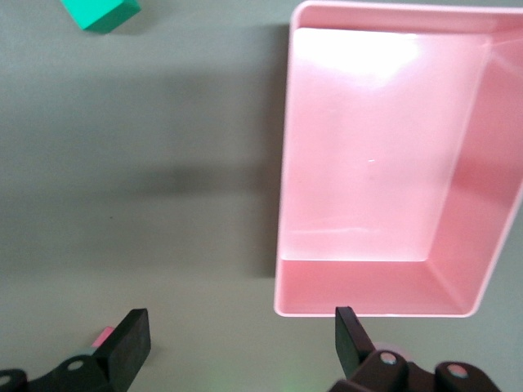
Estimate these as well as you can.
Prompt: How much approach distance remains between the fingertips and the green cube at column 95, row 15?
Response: 14.3 cm

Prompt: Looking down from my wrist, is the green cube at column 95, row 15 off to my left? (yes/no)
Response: Yes

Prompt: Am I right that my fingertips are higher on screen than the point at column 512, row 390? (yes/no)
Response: Yes

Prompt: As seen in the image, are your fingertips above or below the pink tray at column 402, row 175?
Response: Below

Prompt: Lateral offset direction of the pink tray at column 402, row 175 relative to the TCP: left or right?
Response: Right

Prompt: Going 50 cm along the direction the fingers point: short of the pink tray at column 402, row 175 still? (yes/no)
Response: No

